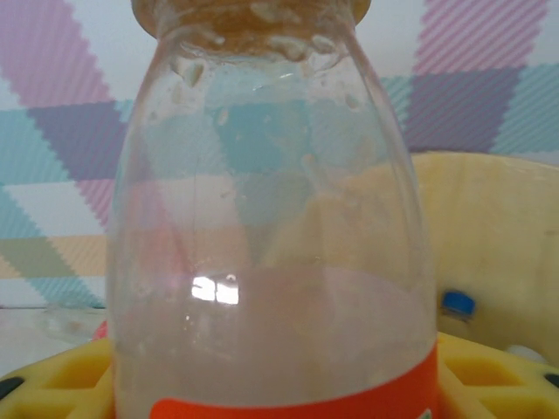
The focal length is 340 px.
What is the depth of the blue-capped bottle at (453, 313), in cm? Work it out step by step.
Physical size ≈ 3.1 cm
Edge pixels: (441, 311), (472, 316)
Apparent size = √((472 - 441)² + (316 - 311)²) = 31 px
Depth = focal length × physical size / apparent size = 340 × 3.1 / 31 = 34.0 cm
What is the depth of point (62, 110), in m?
0.316
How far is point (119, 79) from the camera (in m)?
0.294
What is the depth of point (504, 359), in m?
0.068
